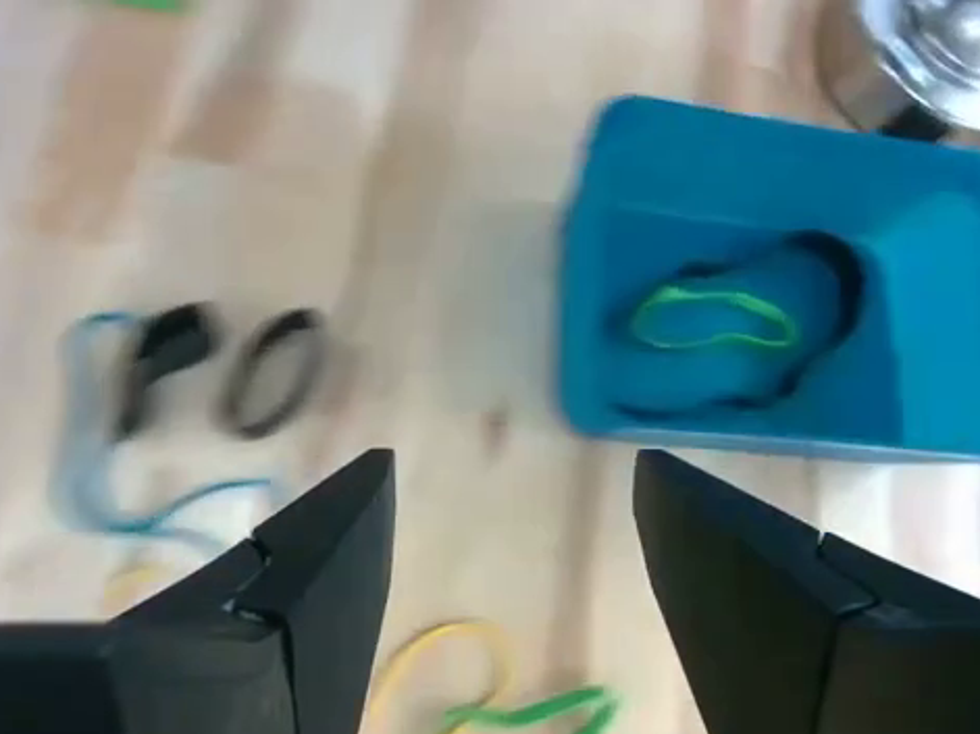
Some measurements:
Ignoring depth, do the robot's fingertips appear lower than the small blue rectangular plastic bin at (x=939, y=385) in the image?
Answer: yes
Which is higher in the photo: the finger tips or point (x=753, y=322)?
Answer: point (x=753, y=322)
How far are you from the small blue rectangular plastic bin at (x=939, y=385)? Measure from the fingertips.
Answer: about 0.273 metres
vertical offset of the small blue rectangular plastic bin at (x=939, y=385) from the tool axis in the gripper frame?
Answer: down: 0.055 metres
